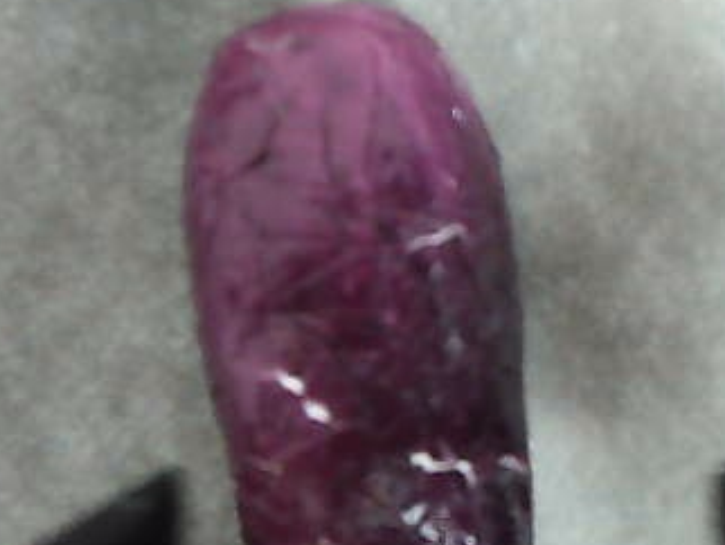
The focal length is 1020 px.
[request] how do i move the hand so it points straight at the eggplant at 368,496, left/right and up/down
(in millimetres)
[reply] left: 9 / up: 13
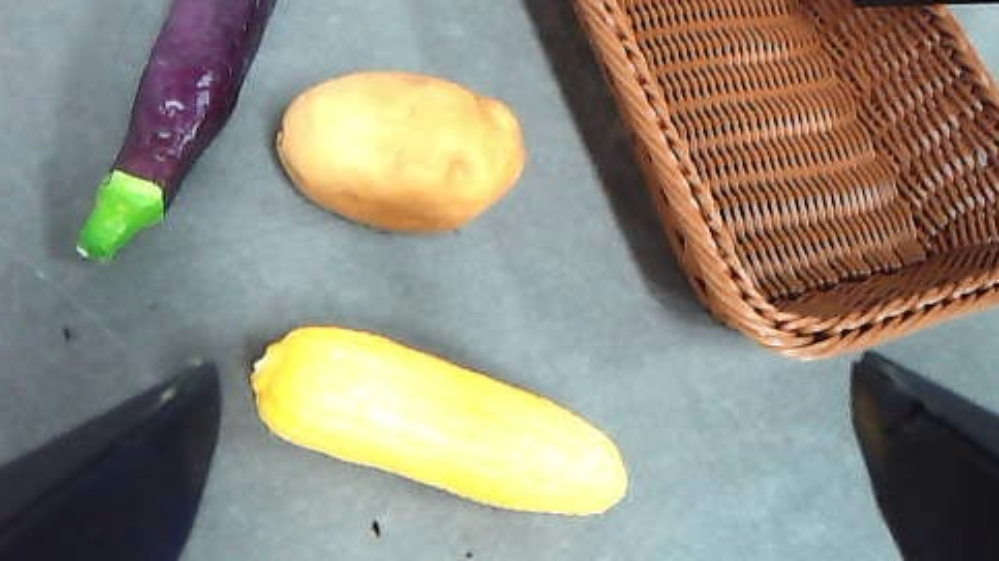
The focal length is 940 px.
[request] how do i move the hand so it points straight at the corn at 439,421, left/right and up/down
(in millimetres)
[reply] left: 33 / down: 105
